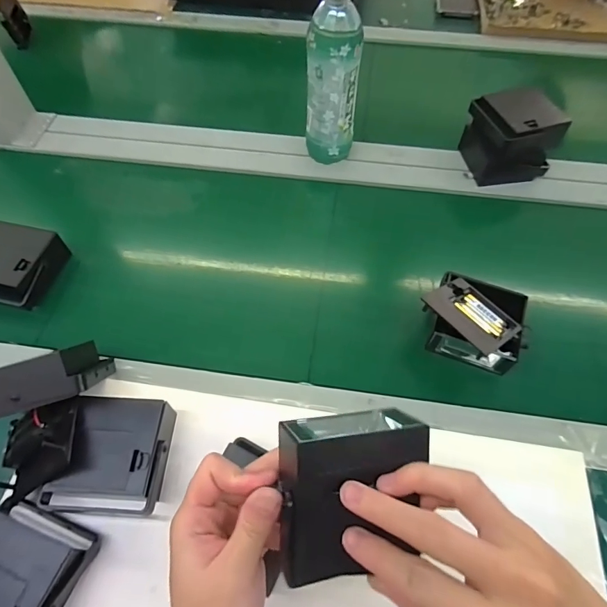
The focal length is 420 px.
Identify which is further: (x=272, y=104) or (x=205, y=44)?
(x=272, y=104)

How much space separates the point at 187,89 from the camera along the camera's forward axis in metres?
1.01

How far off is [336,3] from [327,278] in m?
0.30

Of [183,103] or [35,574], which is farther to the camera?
[183,103]

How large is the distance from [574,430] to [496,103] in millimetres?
409

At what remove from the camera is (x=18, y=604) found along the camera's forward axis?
301 mm

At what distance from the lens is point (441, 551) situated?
19.5 centimetres

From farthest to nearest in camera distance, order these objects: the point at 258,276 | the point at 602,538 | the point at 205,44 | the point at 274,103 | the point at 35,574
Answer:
the point at 274,103 → the point at 205,44 → the point at 258,276 → the point at 602,538 → the point at 35,574

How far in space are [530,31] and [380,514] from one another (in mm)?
923

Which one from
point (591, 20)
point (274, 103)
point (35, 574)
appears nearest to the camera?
point (35, 574)

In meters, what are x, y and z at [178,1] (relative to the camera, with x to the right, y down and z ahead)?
(-0.259, -0.623, 0.865)

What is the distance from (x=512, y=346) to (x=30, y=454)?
0.45 m

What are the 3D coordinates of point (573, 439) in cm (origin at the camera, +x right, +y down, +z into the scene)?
(25.7, 12.9, 39.9)

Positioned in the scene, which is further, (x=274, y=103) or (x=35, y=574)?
(x=274, y=103)

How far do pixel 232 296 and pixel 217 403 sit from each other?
151 mm

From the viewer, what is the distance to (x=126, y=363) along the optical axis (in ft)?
1.44

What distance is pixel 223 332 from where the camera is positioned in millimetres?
539

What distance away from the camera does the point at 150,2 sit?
0.89 m

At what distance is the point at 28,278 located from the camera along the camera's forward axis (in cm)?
46.6

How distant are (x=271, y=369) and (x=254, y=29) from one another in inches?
26.68

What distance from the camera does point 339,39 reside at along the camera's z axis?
458 millimetres

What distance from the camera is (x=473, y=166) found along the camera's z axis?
1.909ft

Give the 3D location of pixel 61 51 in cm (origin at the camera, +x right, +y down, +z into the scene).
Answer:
(-49.9, -52.1, 86.3)
